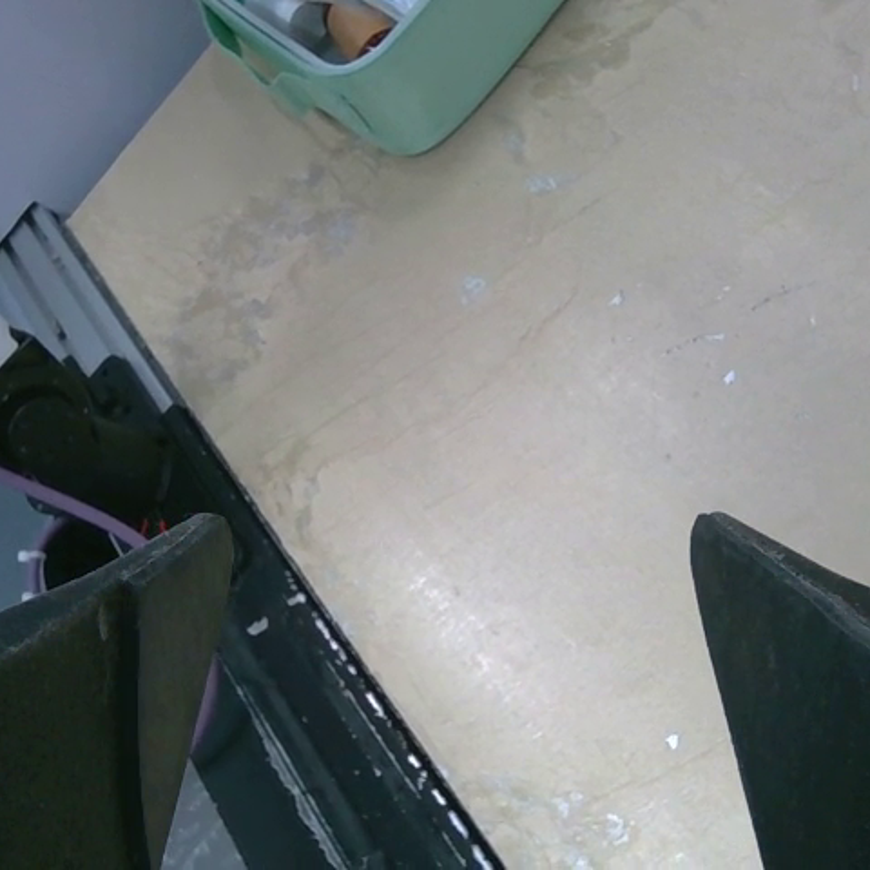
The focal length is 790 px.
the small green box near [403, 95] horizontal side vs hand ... Left.
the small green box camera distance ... 43.3 centimetres.
